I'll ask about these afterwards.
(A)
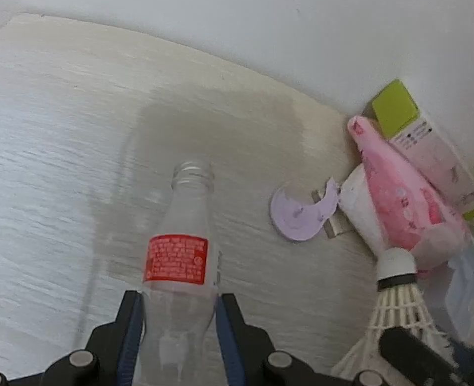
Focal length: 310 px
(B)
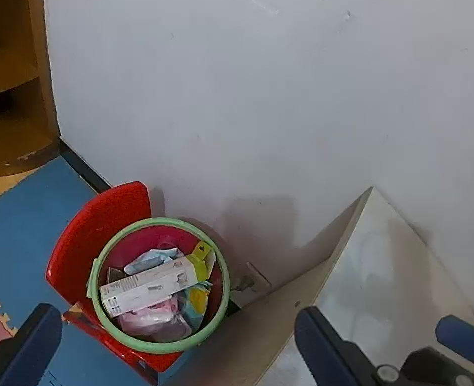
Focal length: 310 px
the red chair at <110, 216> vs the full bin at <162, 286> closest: The full bin.
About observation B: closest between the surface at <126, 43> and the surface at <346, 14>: The surface at <346, 14>.
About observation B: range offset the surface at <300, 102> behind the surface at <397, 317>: 0.08 m.
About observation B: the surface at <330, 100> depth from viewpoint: 0.35 m.
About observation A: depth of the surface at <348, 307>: 0.21 m.
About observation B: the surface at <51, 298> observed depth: 0.81 m.
